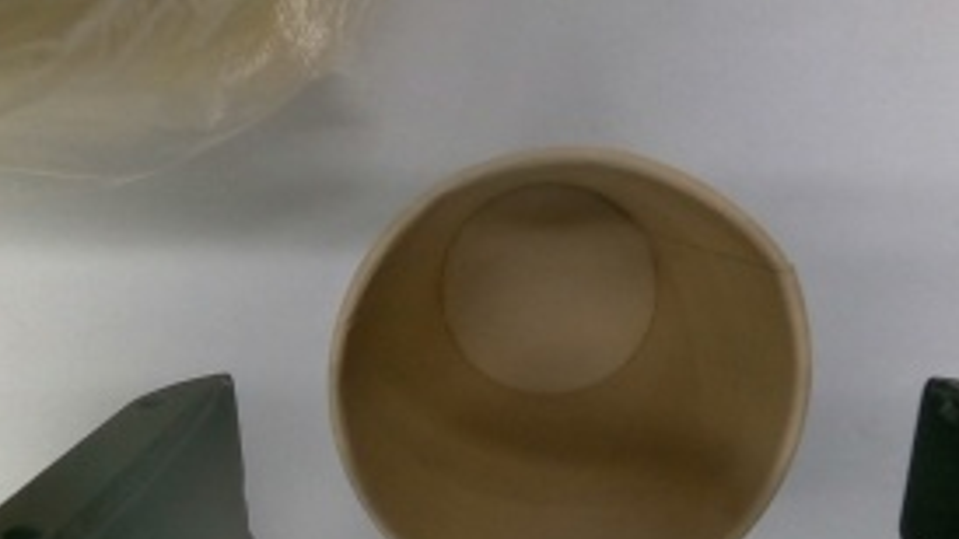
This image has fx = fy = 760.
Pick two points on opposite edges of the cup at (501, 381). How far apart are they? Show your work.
Actual size ≈ 7.1 cm
Edge pixels: (334, 381), (806, 381)
Size in pixels = 806 - 334 = 472 px
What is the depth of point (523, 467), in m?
0.158
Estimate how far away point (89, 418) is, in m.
0.201
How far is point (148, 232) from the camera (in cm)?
18.6
